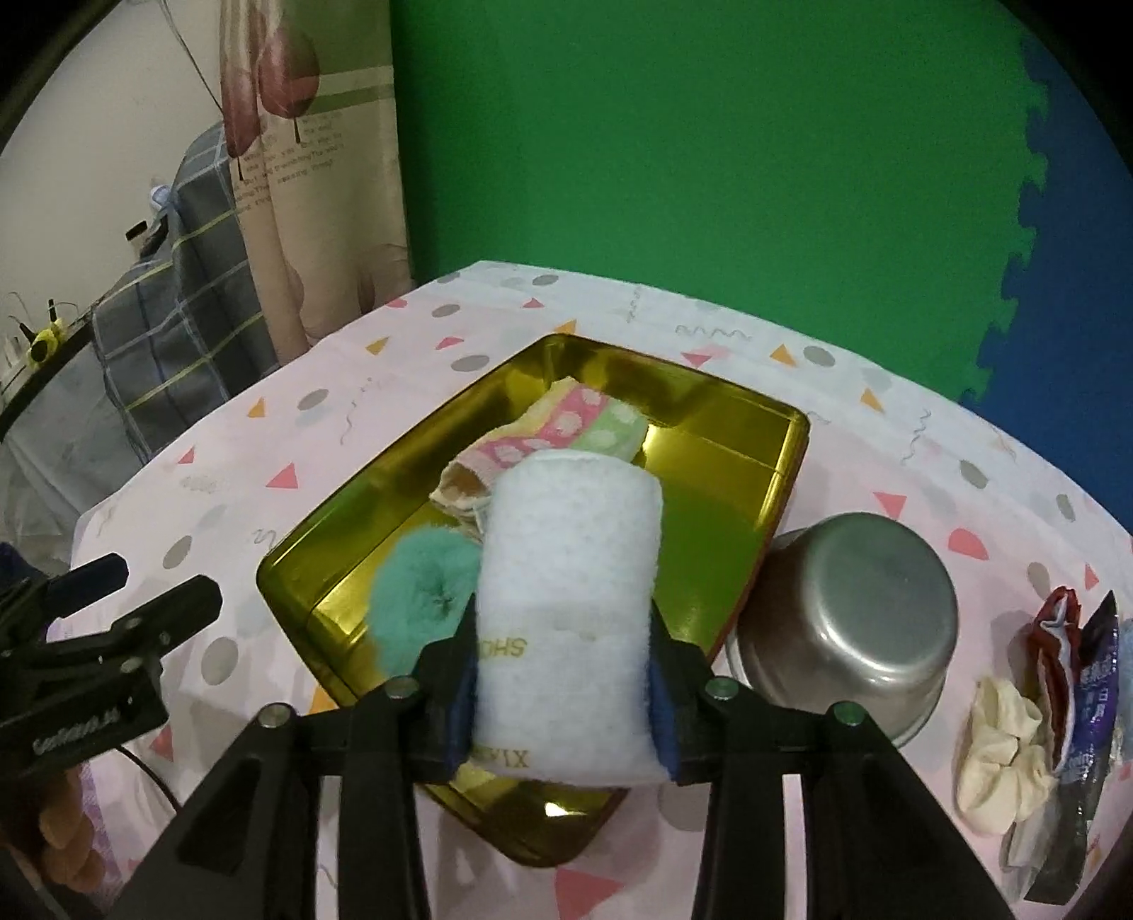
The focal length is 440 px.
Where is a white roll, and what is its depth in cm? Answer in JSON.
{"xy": [572, 541], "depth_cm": 9.7}
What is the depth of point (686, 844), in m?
0.118
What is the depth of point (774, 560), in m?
0.177
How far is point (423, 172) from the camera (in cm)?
52.6
